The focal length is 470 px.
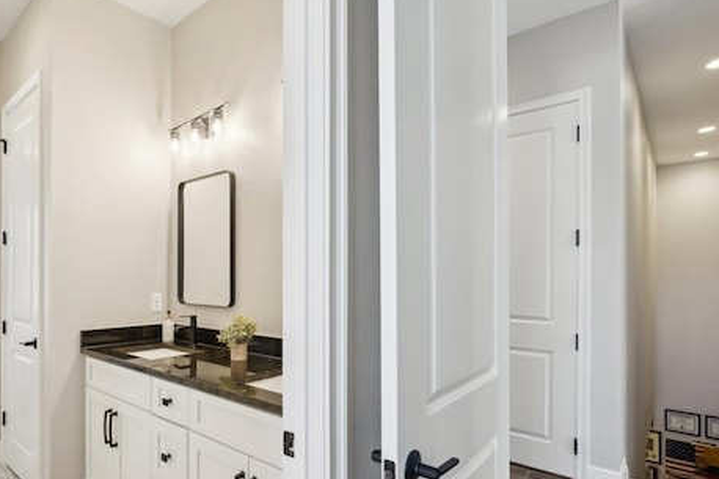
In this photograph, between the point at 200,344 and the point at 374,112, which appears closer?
the point at 374,112

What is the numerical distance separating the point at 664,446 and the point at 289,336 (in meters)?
6.89

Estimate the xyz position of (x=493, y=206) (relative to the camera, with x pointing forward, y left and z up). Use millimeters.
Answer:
(1308, -355, 84)

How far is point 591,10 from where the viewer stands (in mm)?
2910

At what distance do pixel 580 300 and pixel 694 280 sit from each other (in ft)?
14.6

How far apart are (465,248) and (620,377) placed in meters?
2.08

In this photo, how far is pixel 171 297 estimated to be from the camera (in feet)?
9.28

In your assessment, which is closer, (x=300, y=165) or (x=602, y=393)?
(x=300, y=165)

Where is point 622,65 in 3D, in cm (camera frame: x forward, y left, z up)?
(288, -147, 97)

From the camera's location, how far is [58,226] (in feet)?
7.60

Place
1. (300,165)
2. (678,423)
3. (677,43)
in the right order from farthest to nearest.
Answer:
(678,423) → (677,43) → (300,165)

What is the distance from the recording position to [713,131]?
212 inches

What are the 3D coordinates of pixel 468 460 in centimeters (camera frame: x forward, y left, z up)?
(112, -26, -53)

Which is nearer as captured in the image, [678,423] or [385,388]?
[385,388]

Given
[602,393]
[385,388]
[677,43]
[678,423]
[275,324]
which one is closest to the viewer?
[385,388]

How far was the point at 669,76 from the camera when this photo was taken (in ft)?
12.9

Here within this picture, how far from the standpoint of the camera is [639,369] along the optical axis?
3.89 metres

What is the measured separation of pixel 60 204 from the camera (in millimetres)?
2332

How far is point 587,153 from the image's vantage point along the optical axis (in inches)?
111

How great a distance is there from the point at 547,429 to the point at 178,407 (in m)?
2.22

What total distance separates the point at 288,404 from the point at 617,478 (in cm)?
241

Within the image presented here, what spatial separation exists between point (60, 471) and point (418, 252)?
8.04 feet

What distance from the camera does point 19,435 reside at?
256cm
